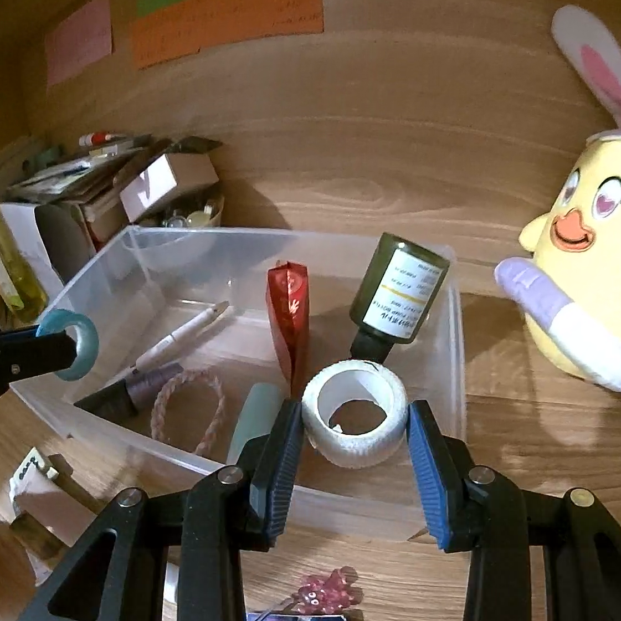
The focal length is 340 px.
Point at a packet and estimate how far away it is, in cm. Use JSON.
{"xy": [289, 314], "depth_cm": 18.9}
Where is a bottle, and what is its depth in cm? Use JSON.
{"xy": [397, 297], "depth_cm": 17.5}
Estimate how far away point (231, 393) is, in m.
0.216
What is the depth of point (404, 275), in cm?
17.1
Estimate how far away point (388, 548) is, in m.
0.148
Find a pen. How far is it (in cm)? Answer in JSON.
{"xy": [170, 346], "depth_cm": 22.9}
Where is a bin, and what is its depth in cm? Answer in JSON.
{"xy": [455, 347], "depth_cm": 14.6}
